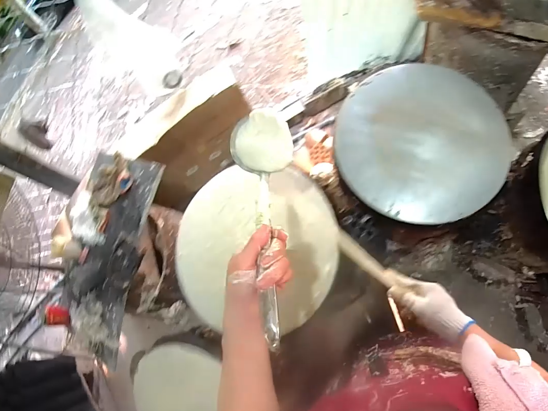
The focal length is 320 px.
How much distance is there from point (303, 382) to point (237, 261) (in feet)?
3.502

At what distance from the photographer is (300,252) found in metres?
0.627

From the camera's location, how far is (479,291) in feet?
3.670

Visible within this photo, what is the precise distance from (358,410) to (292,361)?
967mm

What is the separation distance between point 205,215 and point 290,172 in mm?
221

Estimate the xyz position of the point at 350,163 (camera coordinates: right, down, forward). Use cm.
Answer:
(16.2, -9.2, 66.1)

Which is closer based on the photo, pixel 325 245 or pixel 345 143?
pixel 325 245

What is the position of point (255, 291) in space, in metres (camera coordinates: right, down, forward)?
(-0.023, 0.098, 0.358)

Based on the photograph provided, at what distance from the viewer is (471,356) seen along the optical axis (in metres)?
0.275

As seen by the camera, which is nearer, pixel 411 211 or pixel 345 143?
pixel 411 211

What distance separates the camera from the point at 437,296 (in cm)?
44.9

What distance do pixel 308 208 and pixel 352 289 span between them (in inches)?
28.10

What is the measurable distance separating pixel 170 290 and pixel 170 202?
3.036ft

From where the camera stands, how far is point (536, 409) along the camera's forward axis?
0.514 feet

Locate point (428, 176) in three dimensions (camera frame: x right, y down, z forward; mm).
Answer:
(312, -66, 593)

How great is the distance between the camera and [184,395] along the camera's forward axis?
594 mm

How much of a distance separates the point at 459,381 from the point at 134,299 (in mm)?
954

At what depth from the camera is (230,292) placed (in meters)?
0.370

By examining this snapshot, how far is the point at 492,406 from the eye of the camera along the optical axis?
0.183 m

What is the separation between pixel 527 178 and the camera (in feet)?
1.869
